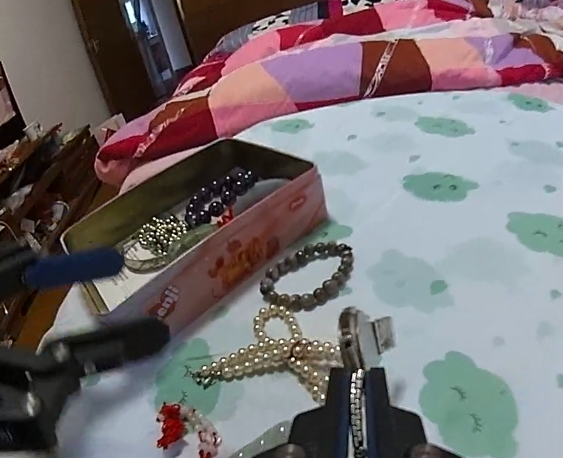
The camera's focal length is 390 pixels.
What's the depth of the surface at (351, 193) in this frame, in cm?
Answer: 33.2 centimeters
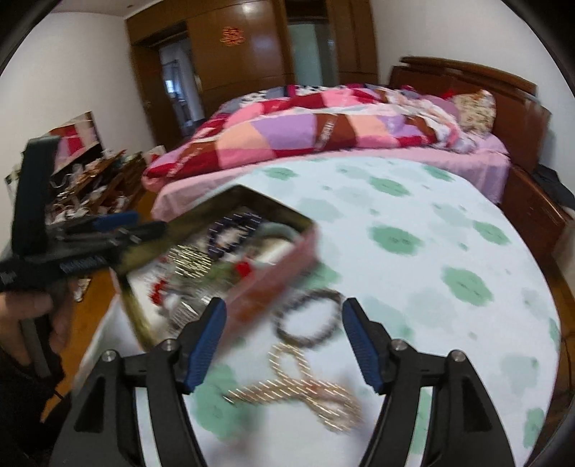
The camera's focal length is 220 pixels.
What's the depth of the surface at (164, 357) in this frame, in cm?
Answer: 6.4 centimeters
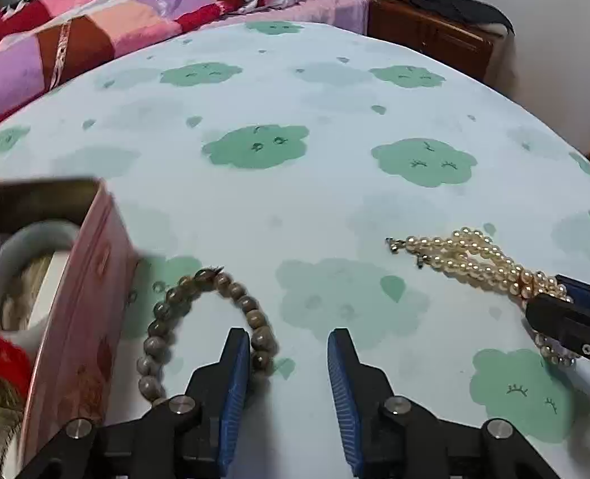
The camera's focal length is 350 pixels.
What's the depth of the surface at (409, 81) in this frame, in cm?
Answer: 26.7 centimeters
